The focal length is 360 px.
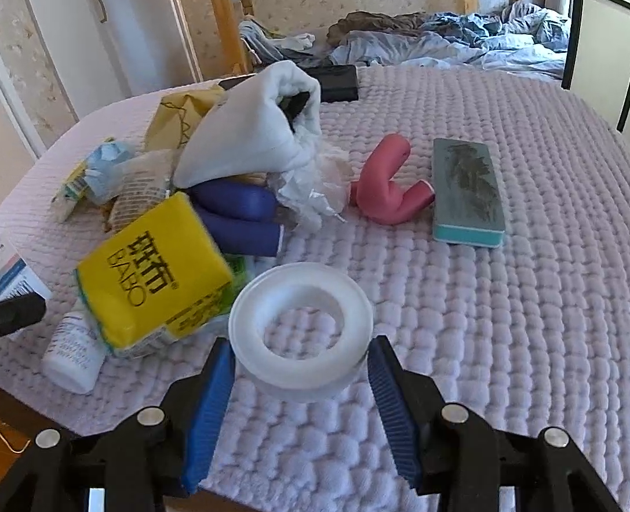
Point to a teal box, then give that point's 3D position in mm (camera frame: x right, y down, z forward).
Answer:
[465, 188], at (100, -45, 220)

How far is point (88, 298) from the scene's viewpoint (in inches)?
6.44

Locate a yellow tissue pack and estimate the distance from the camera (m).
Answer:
[152, 272], 0.171 m

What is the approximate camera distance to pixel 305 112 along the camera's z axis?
0.201m

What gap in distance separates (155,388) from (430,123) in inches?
12.26

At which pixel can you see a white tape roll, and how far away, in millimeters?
(303, 280), 137 millimeters

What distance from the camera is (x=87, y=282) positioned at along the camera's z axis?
167 mm

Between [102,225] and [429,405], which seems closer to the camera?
[429,405]

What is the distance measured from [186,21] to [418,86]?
279.0 centimetres

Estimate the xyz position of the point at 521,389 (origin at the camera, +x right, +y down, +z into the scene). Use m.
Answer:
(0.102, 0.065, 0.146)

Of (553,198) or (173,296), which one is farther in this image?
(553,198)

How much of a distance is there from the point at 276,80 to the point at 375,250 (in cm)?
11.5

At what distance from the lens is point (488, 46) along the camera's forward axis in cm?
160.5

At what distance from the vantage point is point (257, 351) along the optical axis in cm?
12.2

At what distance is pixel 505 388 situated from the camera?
0.486 feet

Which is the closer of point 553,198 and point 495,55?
point 553,198

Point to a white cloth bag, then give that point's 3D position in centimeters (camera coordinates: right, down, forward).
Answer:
(244, 134), at (-3.7, -6.4, 17.9)

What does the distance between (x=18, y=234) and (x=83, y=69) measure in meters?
1.010

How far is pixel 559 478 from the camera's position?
5.0 centimetres

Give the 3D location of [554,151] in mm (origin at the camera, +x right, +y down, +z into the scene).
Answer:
(223, -98, 268)

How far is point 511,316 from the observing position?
0.173 meters

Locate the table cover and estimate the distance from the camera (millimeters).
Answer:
(552, 279), 183 millimeters
